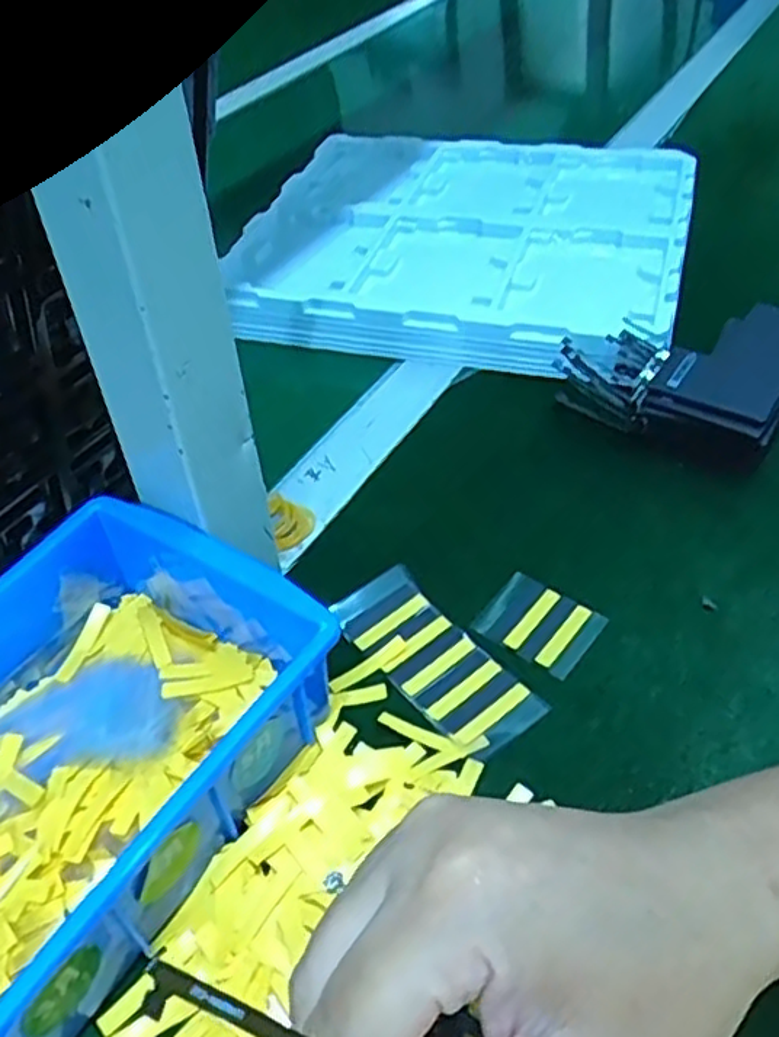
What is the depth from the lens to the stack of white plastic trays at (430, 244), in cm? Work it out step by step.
Edge pixels: (220, 262), (682, 283)
Real size across the view ~ 34.6 cm
Size in pixels = sqrt((682 - 220)**2 + (283 - 262)**2) = 462 px
Focal length ~ 830 px
Distance from the camera = focal length * real size / size in pixels = 830 * 34.6 / 462 = 62.2 cm
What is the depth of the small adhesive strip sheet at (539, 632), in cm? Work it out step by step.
Edge pixels: (493, 598), (587, 651)
Real size across the view ~ 5.1 cm
Size in pixels = sqrt((587 - 493)**2 + (651 - 598)**2) = 108 px
Distance from the camera = focal length * real size / size in pixels = 830 * 5.1 / 108 = 39.2 cm
